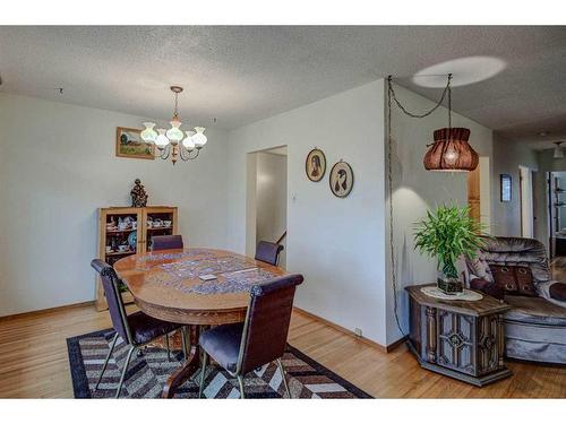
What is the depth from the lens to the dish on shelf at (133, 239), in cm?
377.7
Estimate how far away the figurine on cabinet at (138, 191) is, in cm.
389.6
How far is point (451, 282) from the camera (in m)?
2.44
